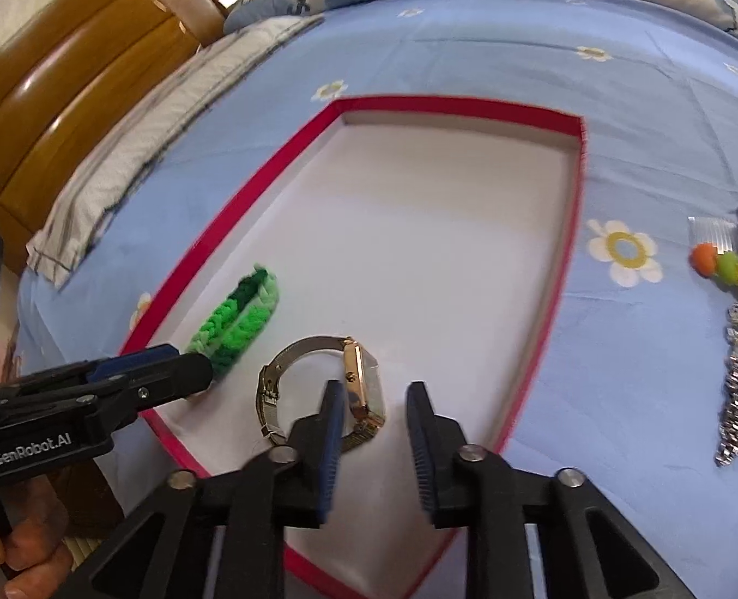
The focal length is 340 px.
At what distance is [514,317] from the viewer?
0.474ft

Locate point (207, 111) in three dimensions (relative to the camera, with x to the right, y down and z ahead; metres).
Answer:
(-0.271, -0.319, 0.455)

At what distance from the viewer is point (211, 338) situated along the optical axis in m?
0.176

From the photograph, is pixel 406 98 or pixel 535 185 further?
pixel 406 98

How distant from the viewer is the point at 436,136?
0.754ft

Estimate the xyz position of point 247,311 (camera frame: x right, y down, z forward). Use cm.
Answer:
(-6.9, 0.7, 18.2)

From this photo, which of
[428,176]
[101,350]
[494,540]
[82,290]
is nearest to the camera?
[494,540]

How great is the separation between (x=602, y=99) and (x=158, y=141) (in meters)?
0.588

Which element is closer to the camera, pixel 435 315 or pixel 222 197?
pixel 435 315

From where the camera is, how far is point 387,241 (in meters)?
0.190

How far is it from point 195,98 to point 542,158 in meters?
0.552

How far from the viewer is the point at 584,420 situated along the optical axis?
11.2 centimetres

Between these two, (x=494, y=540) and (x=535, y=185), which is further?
(x=535, y=185)

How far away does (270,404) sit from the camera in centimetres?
15.2

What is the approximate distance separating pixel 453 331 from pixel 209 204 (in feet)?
0.827

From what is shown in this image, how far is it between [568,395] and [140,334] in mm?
245

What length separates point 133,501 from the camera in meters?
0.149

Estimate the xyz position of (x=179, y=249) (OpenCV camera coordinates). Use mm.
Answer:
(-166, -44, 259)

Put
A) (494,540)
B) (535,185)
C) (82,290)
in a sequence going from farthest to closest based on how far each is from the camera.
(82,290) > (535,185) > (494,540)

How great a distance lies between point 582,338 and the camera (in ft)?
0.424

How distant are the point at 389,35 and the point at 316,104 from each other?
20.8 centimetres

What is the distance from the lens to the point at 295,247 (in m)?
0.212

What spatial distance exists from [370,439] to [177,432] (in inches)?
4.65
